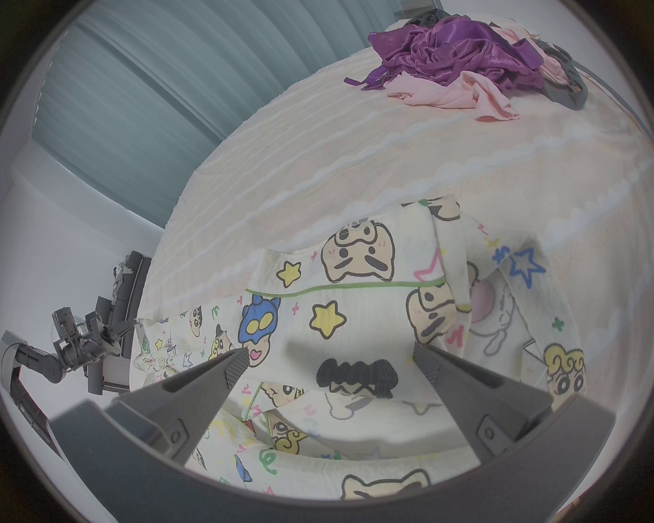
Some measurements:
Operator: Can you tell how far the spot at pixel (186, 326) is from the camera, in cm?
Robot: 21.3 centimetres.
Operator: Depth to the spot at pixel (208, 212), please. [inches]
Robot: 14.3 inches.
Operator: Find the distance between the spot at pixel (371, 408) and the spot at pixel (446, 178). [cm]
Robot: 17.0 centimetres.
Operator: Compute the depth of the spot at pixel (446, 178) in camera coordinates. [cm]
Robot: 11.5 centimetres.
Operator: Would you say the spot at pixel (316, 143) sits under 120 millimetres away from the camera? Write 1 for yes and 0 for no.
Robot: 0
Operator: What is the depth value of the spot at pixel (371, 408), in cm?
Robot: 8.5 centimetres.
